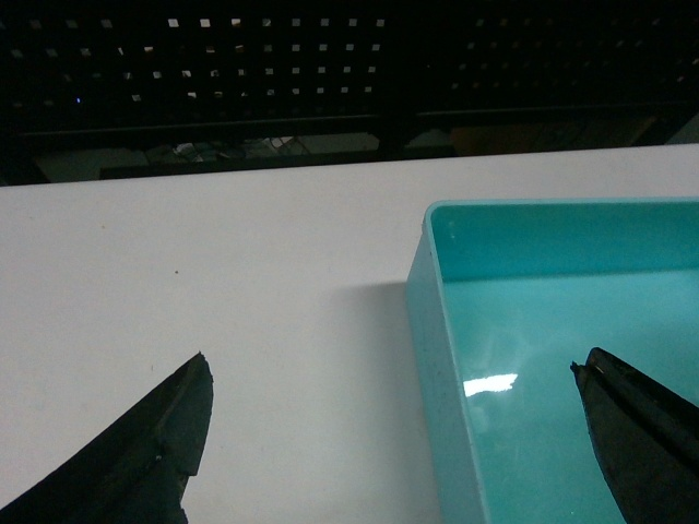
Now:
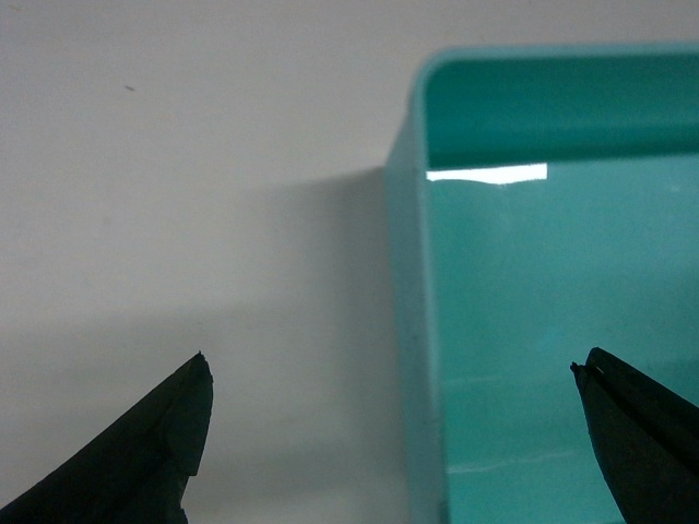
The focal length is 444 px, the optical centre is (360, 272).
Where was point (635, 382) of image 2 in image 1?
on the gripper
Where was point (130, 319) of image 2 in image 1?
hidden
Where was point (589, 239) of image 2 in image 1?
[523, 350]
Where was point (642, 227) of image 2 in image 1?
[561, 338]
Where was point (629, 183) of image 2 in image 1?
[544, 308]
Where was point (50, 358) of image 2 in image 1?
hidden
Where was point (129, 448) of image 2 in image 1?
on the gripper
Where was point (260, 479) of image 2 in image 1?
out of view
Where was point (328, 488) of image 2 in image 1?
out of view
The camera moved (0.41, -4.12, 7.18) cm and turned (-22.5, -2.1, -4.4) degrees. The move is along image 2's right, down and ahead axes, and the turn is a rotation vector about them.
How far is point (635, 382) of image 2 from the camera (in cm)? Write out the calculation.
Same point in image 1: it moves with the camera, so can't triangulate
Depth by eye ≈ 9.0 cm
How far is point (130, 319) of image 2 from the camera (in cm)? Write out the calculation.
Same point in image 1: hidden, so can't triangulate
Depth by eye ≈ 20.3 cm
